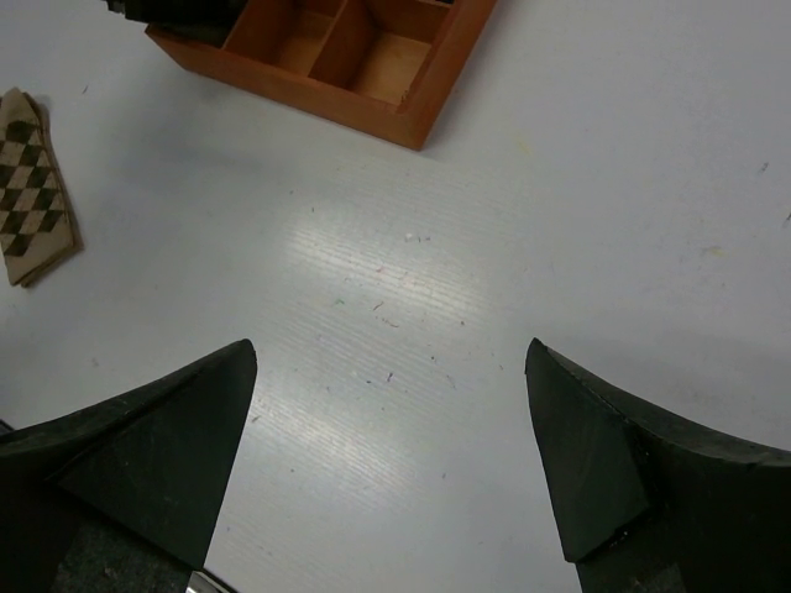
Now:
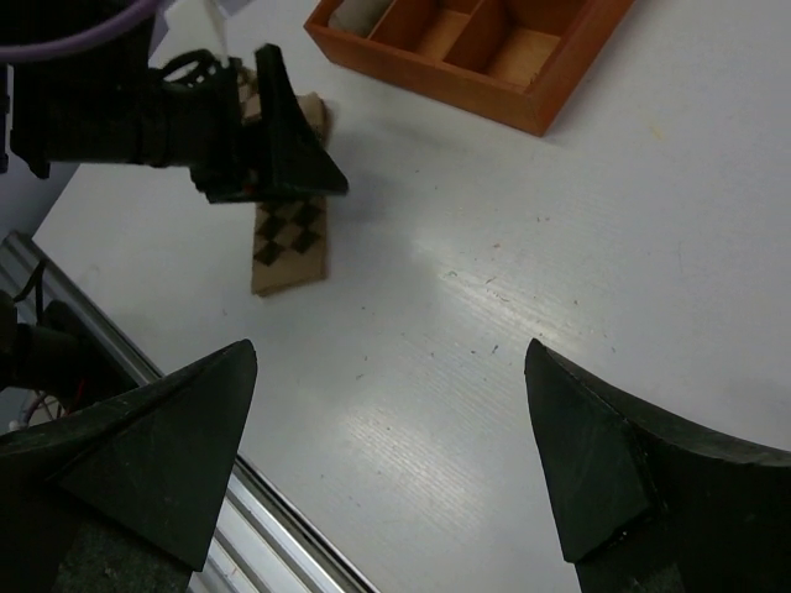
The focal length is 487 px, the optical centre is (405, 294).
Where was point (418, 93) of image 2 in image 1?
[285, 104]
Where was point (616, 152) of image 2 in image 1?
[488, 167]
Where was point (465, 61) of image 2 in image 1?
[332, 73]
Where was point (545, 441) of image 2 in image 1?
on the gripper
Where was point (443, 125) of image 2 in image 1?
[314, 140]
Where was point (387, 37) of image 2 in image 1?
[244, 47]
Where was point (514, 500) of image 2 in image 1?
[422, 527]
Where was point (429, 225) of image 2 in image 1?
[310, 250]
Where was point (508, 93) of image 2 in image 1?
[377, 111]
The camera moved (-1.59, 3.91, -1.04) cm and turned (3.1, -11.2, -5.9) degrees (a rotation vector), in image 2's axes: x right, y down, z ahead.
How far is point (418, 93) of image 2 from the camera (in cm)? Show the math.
Match in image 1: (285, 104)
Lens distortion: small
Without the rotation = (285, 104) rotated by (-3.1, 11.2, 5.9) degrees = (401, 132)
Shift in y = 132 − 93 = 39 px
Pixels from centre = 132 − 294 = -162 px
Depth = (focal length × move down − pixels from centre × move ahead) / shift = (487 × 3.91 − (-162) × (-1.04)) / 39 = (1904.17 − 168.48) / 39 = 1735.69 / 39 = 44.5 cm
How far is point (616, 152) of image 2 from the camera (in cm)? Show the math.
Match in image 1: (488, 167)
Lens distortion: small
Without the rotation = (488, 167) rotated by (-3.1, 11.2, 5.9) degrees = (601, 203)
Shift in y = 203 − 152 = 51 px
Pixels from centre = 203 − 294 = -91 px
Depth = (focal length × move down − pixels from centre × move ahead) / shift = (487 × 3.91 − (-91) × (-1.04)) / 51 = (1904.17 − 94.64) / 51 = 1809.53 / 51 = 35.5 cm
